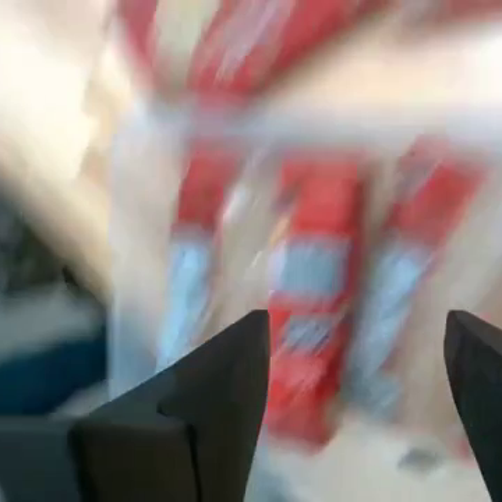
Operator: The red bag at (x=317, y=257), left or right of the fingertips, and how much?
Robot: Left 1.0 cm
Operator: Ignoring left-right and up-down, how far ahead of the fingers along the tool axis is the red bag at (x=317, y=257)?
Robot: 12.4 cm
